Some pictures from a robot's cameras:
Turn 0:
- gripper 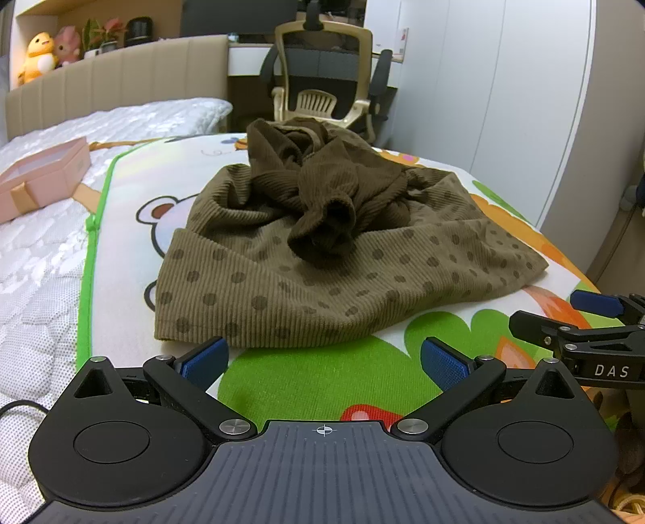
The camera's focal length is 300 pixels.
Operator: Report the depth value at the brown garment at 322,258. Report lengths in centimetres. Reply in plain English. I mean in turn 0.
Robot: From where the picture was taken, the brown garment at 322,258 is about 26.3cm away.
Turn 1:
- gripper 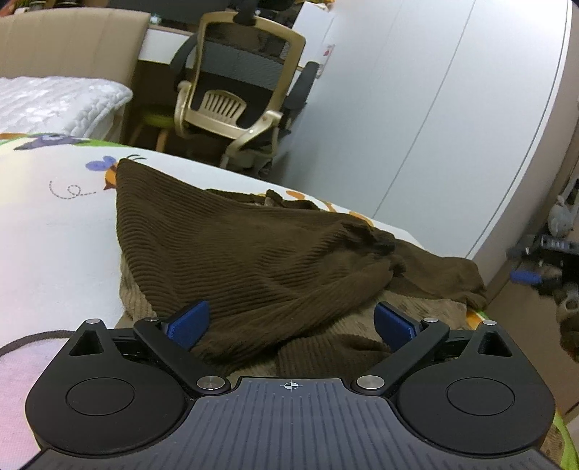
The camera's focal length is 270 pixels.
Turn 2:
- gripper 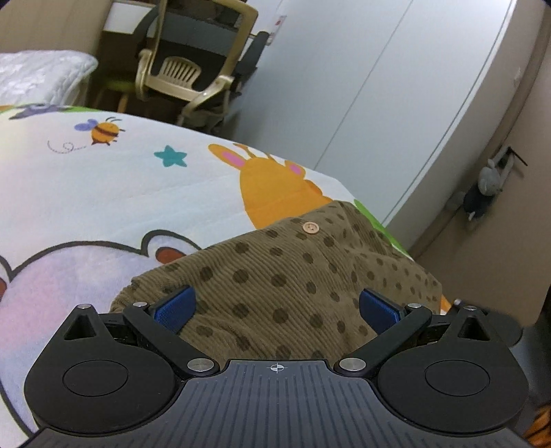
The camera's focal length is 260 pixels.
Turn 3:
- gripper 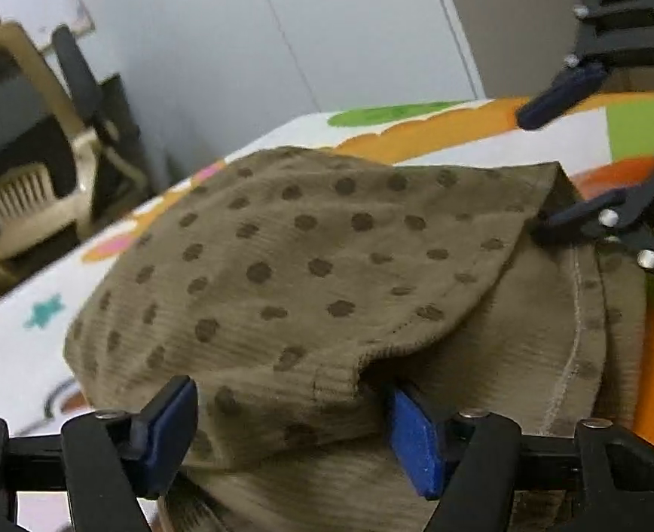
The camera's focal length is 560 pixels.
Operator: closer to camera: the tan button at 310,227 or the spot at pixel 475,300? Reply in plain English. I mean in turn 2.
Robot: Comparing the tan button at 310,227 with the spot at pixel 475,300, the nearer to the camera is the tan button at 310,227.
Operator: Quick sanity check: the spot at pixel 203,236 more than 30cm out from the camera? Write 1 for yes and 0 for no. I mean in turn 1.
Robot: 0
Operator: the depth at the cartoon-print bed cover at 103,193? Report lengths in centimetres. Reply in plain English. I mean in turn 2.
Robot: The picture puts the cartoon-print bed cover at 103,193 at a depth of 21.2cm.
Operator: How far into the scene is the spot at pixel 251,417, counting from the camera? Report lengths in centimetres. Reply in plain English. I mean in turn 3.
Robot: In camera coordinates, the spot at pixel 251,417 has a depth of 16.5cm.
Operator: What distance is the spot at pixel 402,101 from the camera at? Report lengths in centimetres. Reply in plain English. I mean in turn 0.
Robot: Looking through the camera, the spot at pixel 402,101 is about 146.9cm away.
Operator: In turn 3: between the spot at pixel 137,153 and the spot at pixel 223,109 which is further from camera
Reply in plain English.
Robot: Of the spot at pixel 137,153 and the spot at pixel 223,109, the camera is farther from the spot at pixel 137,153.
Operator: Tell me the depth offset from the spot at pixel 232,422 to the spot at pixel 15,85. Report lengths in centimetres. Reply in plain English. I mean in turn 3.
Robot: Measured from the camera, the spot at pixel 15,85 sits behind the spot at pixel 232,422 by 116.9cm.
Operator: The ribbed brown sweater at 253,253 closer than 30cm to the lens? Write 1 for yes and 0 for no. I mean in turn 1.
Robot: 1
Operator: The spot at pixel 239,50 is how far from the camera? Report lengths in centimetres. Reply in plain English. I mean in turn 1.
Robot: The spot at pixel 239,50 sits 104.8cm from the camera.
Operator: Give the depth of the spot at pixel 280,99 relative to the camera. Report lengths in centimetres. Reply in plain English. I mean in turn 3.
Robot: The picture puts the spot at pixel 280,99 at a depth of 121.6cm.
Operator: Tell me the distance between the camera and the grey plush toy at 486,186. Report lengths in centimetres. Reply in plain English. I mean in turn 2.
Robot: The range from the camera to the grey plush toy at 486,186 is 83.1cm.
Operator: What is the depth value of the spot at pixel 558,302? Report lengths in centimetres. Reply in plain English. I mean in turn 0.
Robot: The z-distance from the camera to the spot at pixel 558,302 is 26.9cm.
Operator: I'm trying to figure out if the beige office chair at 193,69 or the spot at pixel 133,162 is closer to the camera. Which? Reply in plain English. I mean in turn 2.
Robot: In the comparison between the beige office chair at 193,69 and the spot at pixel 133,162, the closer to the camera is the spot at pixel 133,162.
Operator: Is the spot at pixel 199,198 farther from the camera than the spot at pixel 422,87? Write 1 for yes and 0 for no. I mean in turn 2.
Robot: 0
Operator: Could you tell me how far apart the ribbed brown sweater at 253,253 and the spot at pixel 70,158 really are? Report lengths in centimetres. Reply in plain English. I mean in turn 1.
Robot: The straight-line distance between the ribbed brown sweater at 253,253 and the spot at pixel 70,158 is 25.4cm.
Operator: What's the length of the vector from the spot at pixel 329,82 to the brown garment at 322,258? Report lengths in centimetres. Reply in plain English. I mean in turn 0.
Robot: The direct distance between the spot at pixel 329,82 and the brown garment at 322,258 works out to 139.6cm.
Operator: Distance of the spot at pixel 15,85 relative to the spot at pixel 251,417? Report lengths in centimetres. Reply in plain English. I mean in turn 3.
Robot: Measured point to point, the spot at pixel 251,417 and the spot at pixel 15,85 are 153.8cm apart.
